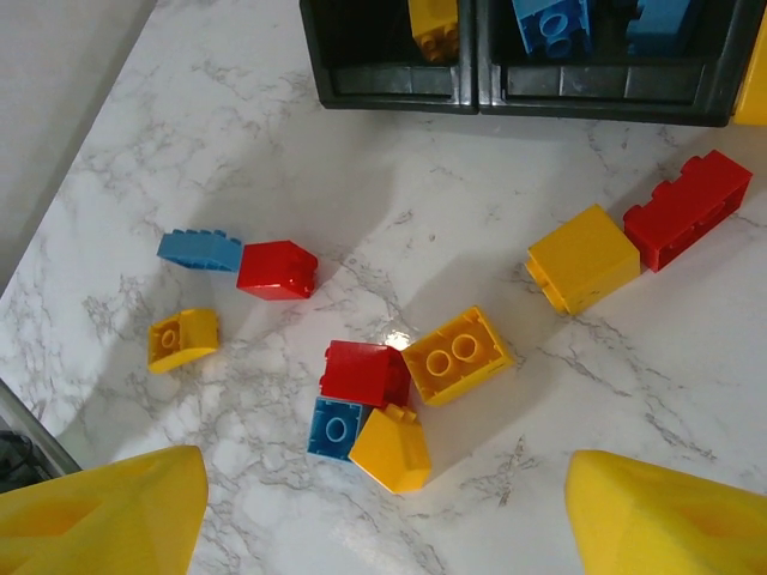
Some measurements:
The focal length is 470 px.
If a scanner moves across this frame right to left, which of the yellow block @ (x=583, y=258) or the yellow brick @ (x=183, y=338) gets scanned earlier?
The yellow block
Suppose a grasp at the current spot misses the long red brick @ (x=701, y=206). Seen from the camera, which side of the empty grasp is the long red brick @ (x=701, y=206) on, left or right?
Right
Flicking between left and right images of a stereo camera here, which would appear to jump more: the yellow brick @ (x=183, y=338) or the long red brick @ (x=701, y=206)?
The long red brick
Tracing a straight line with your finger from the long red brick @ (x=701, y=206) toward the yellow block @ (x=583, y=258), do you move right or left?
Left
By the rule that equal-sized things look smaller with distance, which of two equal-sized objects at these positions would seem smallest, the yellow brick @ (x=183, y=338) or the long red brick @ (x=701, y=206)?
The yellow brick
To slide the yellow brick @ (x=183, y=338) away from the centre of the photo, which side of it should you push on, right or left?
Right
